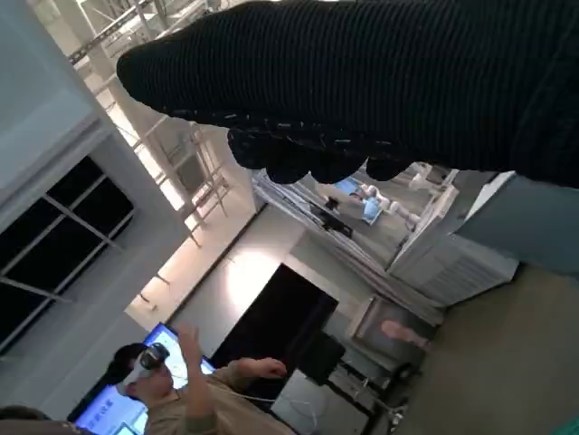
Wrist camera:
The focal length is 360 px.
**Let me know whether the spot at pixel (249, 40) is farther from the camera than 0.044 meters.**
Yes.

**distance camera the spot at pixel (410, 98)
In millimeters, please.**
61

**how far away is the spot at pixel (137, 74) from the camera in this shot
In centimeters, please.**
8.4

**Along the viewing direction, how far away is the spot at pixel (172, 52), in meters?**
0.078

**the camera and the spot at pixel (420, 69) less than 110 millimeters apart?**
Yes.

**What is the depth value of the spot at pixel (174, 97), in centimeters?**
8.1

